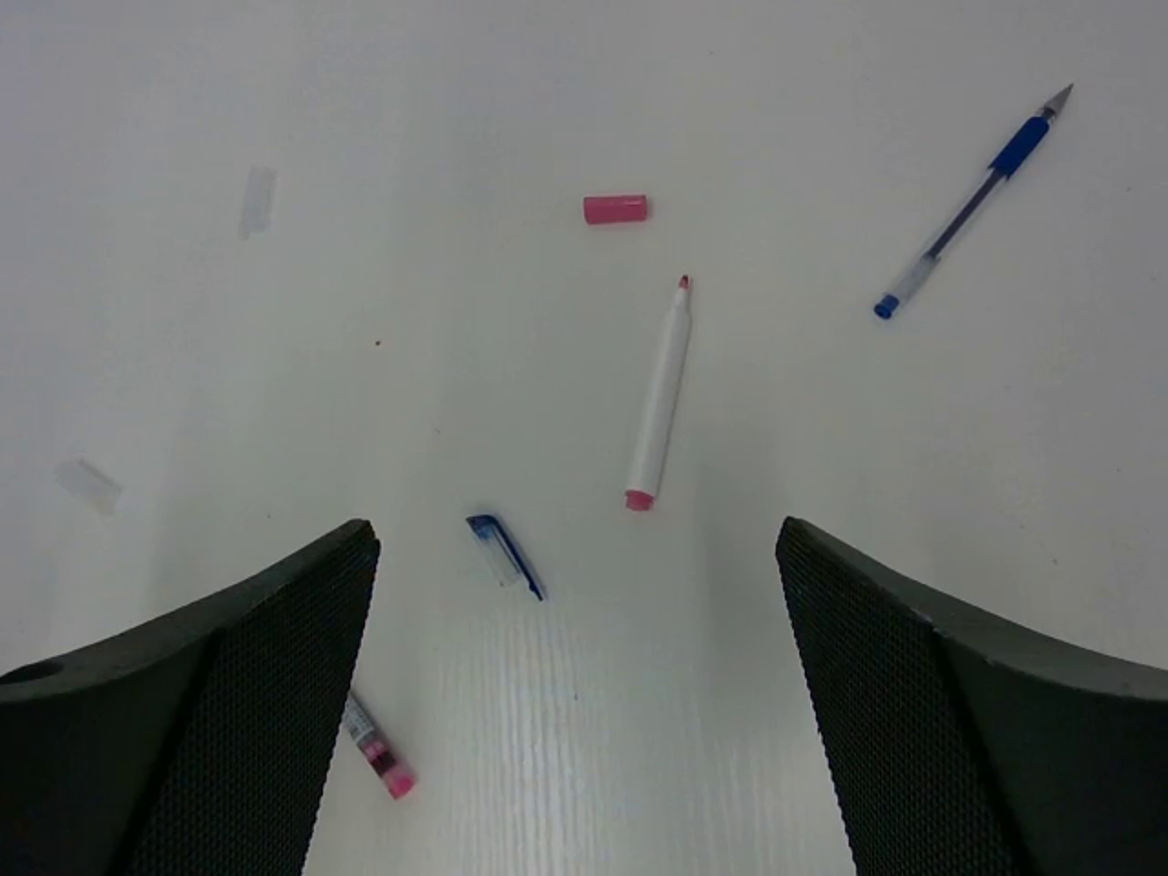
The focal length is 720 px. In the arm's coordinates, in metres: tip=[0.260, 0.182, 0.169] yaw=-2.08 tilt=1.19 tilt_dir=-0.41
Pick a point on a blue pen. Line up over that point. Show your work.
Blue pen: pixel (1032, 132)
Going straight down, the gripper lands at: (669, 606)
Error right in the image ≈ 0.173 m
Error up in the image ≈ 0.199 m
Image right, in the arm's axes = (cos(yaw), sin(yaw)) = (cos(-2.08), sin(-2.08)) = (-0.487, -0.873)
Image up, in the arm's axes = (-sin(yaw), cos(yaw)) = (0.873, -0.487)
Move = error right · image right + error up · image up = 0.173 · (-0.487, -0.873) + 0.199 · (0.873, -0.487) = (0.089, -0.248) m
Goal = tip + move = (0.260, 0.182) + (0.089, -0.248) = (0.349, -0.066) m
Length of the move = √(0.089² + (-0.248)²) = 0.263 m
Already lined up (within 0.02 m)? 0.263 ≥ 0.02, so no
